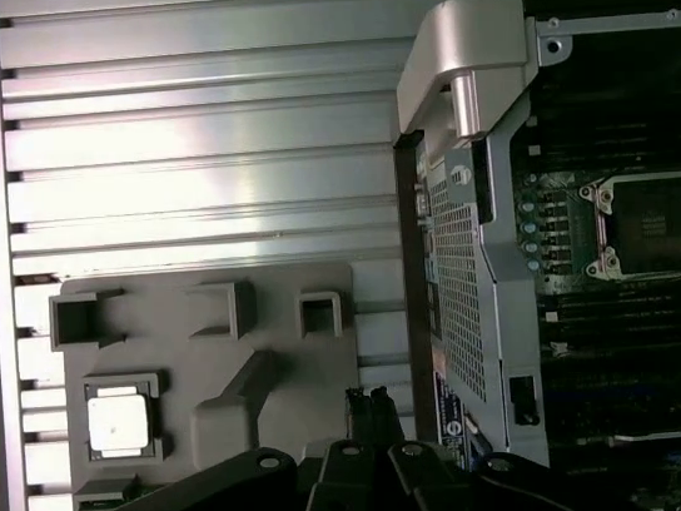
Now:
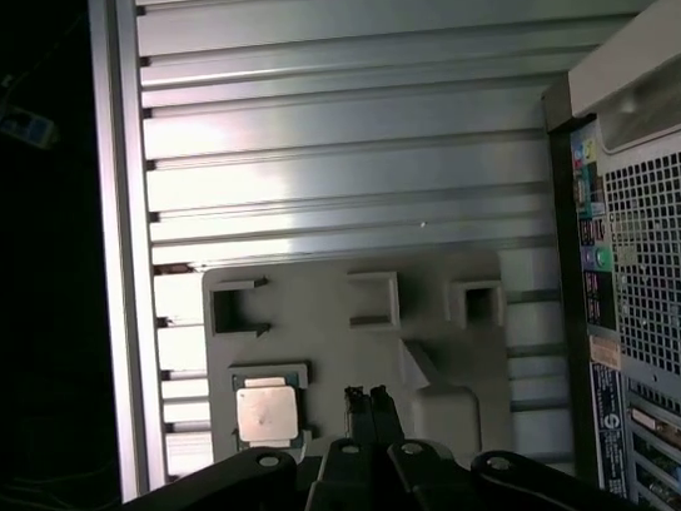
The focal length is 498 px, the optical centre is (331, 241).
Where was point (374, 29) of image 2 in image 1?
[233, 44]
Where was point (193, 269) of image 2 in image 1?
[57, 280]
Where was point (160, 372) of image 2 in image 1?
[21, 382]
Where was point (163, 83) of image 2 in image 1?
[26, 95]
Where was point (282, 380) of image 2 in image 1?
[133, 389]
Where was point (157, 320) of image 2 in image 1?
[18, 329]
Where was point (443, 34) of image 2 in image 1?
[299, 50]
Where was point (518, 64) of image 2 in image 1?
[372, 80]
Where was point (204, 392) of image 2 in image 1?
[62, 402]
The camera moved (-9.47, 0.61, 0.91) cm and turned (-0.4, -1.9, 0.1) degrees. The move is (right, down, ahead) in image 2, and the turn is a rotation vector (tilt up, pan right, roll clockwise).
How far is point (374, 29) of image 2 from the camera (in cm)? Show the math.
Match in image 1: (233, 44)
Lens distortion: small
With the camera's turn undone = (233, 44) rotated by (0.4, 1.9, -0.1) degrees = (249, 41)
Parallax in x = 249 - 374 = -125 px
Pixels from centre = 249 - 331 = -82 px
Depth = (focal length × move right - pixels from centre × move ahead) / parallax = (498 × (-9.47) - (-82) × 0.91) / (-125) = (-4716.06 - (-74.62)) / (-125) = -4641.44 / (-125) = 37.1 cm
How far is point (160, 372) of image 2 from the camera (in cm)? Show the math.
Match in image 1: (21, 382)
Lens distortion: small
With the camera's turn undone = (21, 382) rotated by (0.4, 1.9, -0.1) degrees = (44, 376)
Parallax in x = 44 - 160 = -116 px
Pixels from centre = 44 - 331 = -287 px
Depth = (focal length × move right - pixels from centre × move ahead) / parallax = (498 × (-9.47) - (-287) × 0.91) / (-116) = (-4716.06 - (-261.17)) / (-116) = -4454.89 / (-116) = 38.4 cm
